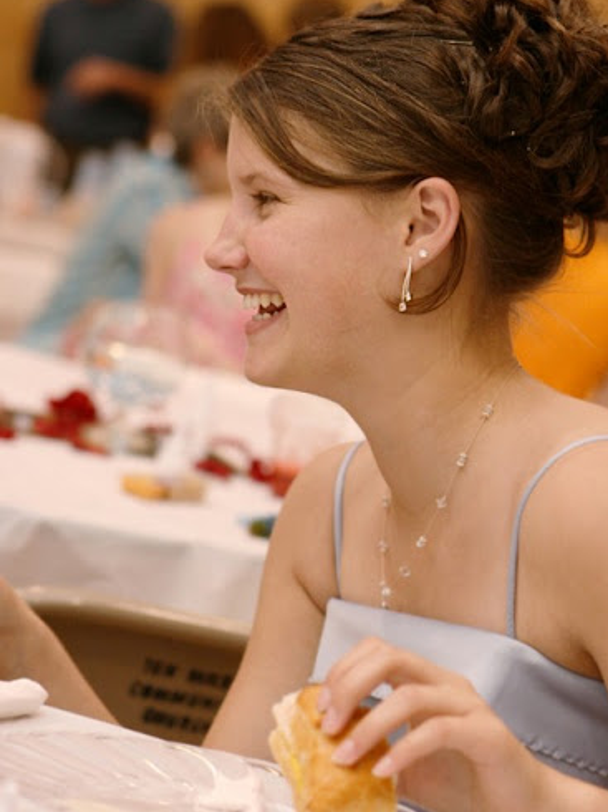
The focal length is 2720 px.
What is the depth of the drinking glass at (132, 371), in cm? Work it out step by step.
Edge pixels: (133, 304), (133, 456)
Physical size ≈ 30.3 cm
Size in the image = 456 - 304 = 152 px
Distance from the camera = focal length · physical size / size in the image = 2720 · 30.3 / 152 = 542.2 cm
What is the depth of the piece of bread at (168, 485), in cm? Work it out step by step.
Edge pixels: (121, 487), (205, 487)
Physical size ≈ 13.4 cm
Size in the image = 205 - 121 = 84 px
Distance from the camera = focal length · physical size / size in the image = 2720 · 13.4 / 84 = 433.9 cm
